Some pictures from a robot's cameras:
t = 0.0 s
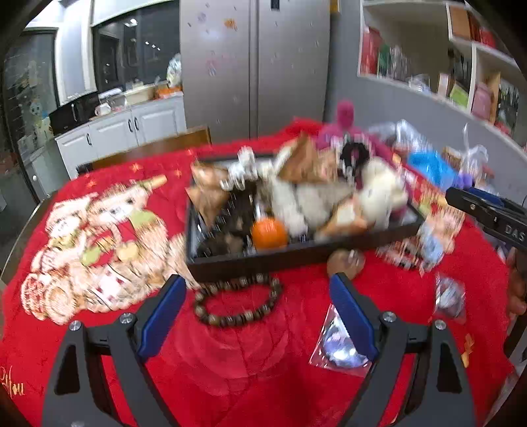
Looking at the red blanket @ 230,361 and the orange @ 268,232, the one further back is the orange.
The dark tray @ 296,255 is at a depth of 19.0 cm.
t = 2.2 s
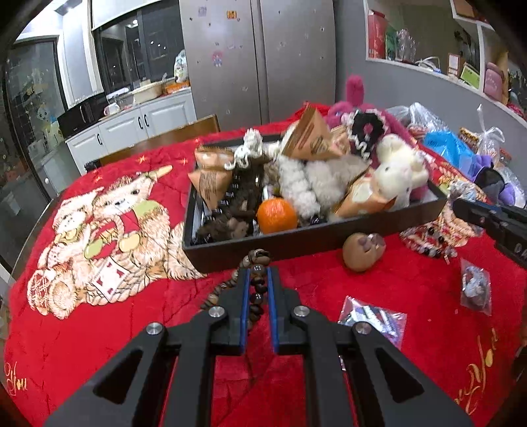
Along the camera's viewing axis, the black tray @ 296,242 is 16.7 cm out.
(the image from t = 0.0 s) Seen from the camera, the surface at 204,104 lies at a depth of 101.7 cm.
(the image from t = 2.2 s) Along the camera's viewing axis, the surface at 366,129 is 19.6 cm out.
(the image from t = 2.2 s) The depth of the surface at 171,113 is 133.0 cm.
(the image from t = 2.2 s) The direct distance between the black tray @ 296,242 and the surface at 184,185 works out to 20.1 cm.
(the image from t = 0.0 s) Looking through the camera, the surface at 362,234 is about 19.3 cm away.
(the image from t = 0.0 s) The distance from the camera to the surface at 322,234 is 21.1 cm.
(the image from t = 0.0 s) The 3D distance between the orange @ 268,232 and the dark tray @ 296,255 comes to 3.5 cm.
